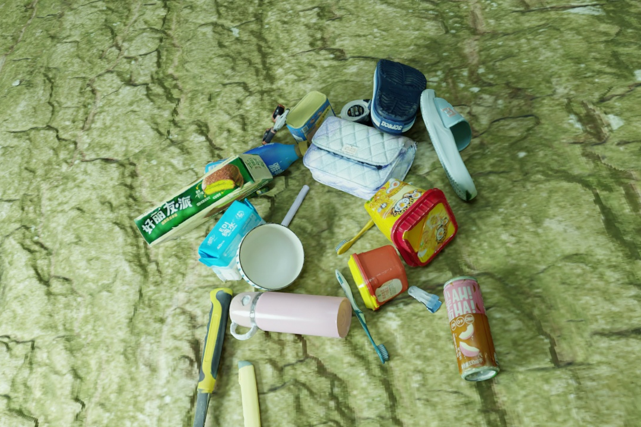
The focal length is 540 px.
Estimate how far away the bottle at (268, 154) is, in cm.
109.4
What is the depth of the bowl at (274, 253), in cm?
95.7
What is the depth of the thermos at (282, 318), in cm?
89.3
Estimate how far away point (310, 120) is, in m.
1.08
